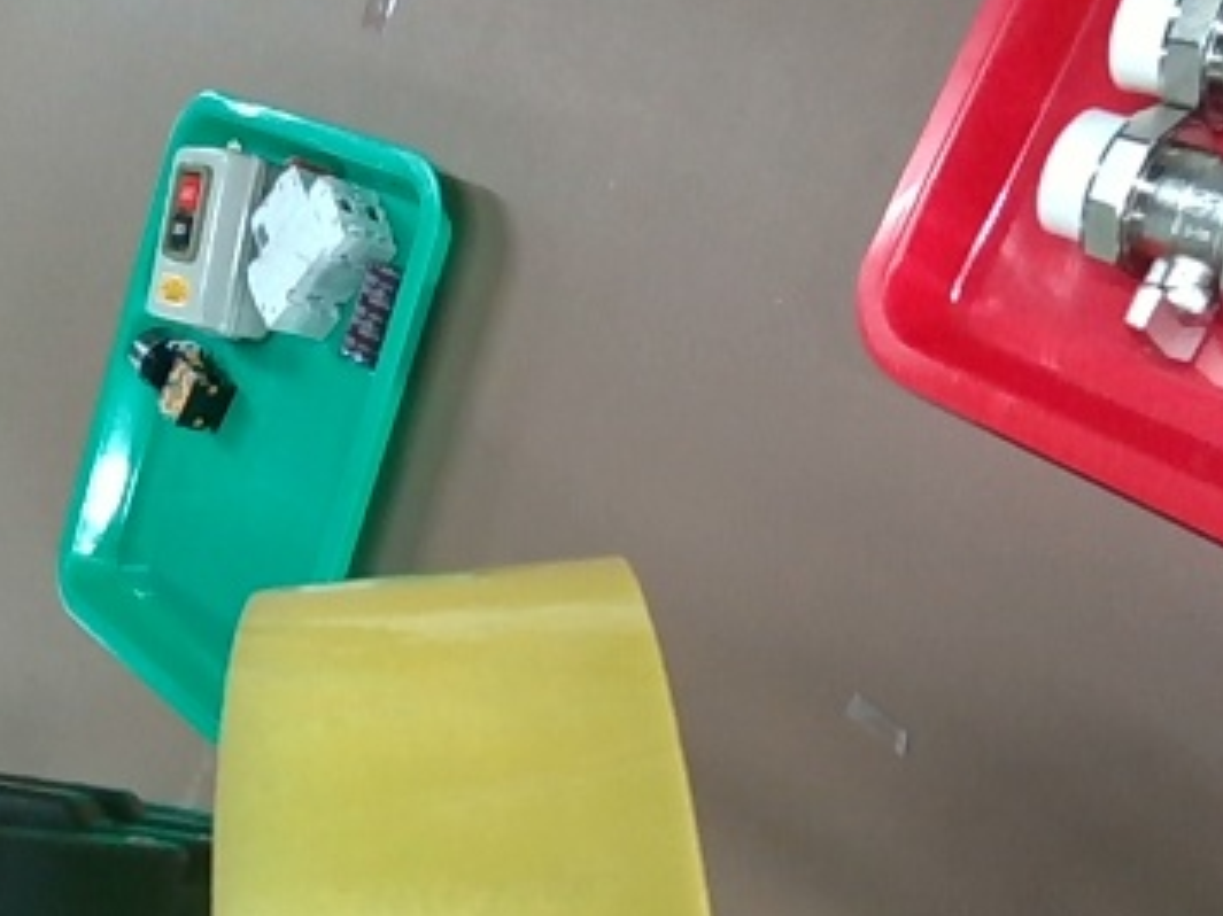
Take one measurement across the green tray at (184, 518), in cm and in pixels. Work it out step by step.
True size ≈ 33.4 cm
Edge pixels: (162, 693), (330, 124)
Apparent size = √((330 − 162)² + (693 − 124)²) = 593 px
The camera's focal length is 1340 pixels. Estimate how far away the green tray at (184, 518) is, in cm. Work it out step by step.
Depth = focal length × true size ÷ apparent size = 1340 × 33.4 ÷ 593 = 75.5 cm
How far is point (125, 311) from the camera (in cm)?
81.9
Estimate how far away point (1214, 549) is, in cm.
42.5
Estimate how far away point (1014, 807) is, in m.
0.462
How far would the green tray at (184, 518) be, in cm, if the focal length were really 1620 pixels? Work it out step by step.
Depth = focal length × true size ÷ apparent size = 1620 × 33.4 ÷ 593 = 91.2 cm
